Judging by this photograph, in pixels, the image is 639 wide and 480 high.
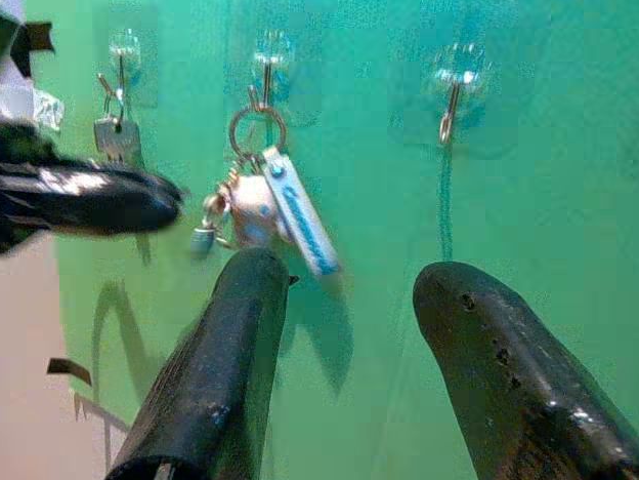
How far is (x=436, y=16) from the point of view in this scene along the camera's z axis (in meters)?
0.157

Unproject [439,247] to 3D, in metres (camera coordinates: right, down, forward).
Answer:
(0.051, 0.003, 0.176)

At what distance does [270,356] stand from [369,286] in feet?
0.399

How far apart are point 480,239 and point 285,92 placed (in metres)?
0.110

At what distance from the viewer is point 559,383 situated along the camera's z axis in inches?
2.37

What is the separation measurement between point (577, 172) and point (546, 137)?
0.016m

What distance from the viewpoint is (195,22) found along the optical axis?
0.203m

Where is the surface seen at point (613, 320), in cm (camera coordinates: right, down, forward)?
(11.1, 3.0, 15.4)

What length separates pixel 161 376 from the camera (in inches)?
2.52

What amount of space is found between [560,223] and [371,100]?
3.51 inches

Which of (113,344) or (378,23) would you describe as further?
(113,344)

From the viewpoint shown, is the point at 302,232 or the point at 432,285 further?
the point at 302,232

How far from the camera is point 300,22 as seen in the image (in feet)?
0.595

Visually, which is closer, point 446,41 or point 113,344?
point 446,41

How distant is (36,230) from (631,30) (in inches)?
9.64

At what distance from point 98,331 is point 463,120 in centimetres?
30.9

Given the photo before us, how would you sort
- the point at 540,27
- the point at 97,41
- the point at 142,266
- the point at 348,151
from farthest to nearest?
the point at 142,266, the point at 97,41, the point at 348,151, the point at 540,27

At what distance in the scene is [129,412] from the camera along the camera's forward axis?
339 mm

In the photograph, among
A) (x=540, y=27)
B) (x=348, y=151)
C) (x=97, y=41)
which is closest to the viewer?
(x=540, y=27)

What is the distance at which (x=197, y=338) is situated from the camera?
0.067m

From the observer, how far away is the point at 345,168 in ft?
0.620

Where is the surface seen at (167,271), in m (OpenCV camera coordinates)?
(-0.098, 0.020, 0.266)

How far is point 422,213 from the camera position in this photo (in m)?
0.176
